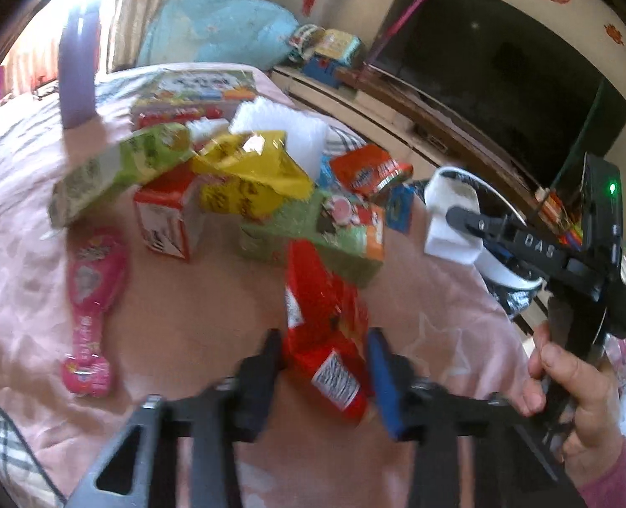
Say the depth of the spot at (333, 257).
Approx. 156 mm
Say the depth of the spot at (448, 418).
Approx. 57 mm
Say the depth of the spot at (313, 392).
Approx. 128 mm
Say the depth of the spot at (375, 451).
Approx. 110 mm
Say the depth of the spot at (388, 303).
Approx. 175 mm
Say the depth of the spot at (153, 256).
Approx. 150 mm
